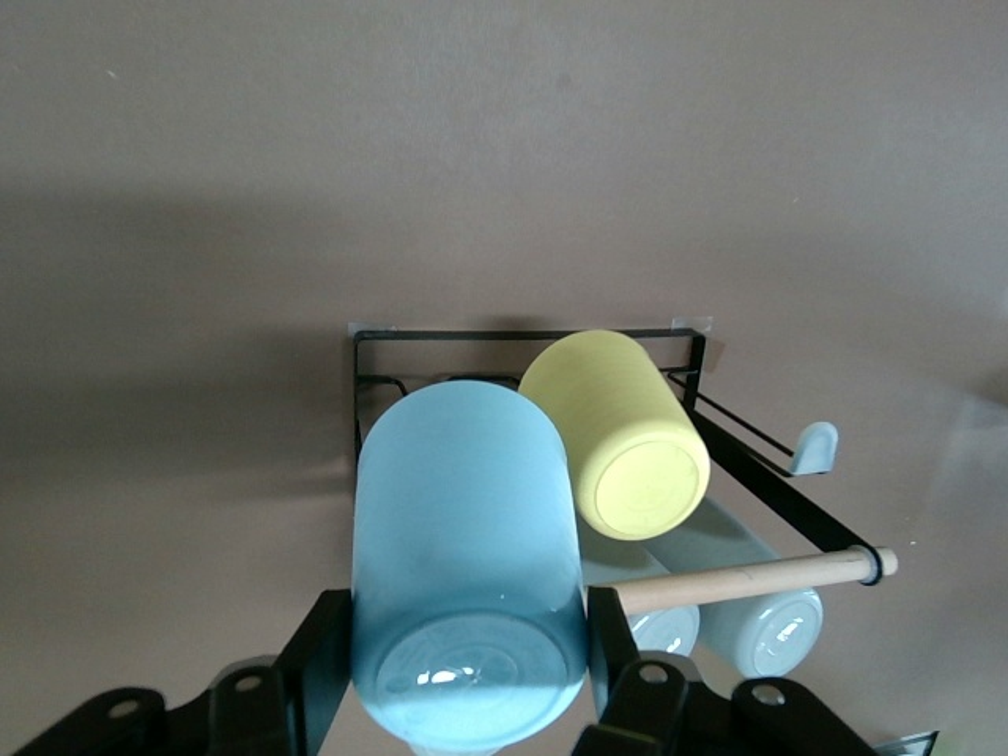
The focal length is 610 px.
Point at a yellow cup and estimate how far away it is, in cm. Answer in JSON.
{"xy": [621, 443], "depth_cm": 23.8}
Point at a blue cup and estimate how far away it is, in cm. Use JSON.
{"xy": [466, 537], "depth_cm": 14.2}
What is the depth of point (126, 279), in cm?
31.0
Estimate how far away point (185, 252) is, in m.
0.313
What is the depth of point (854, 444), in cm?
51.0
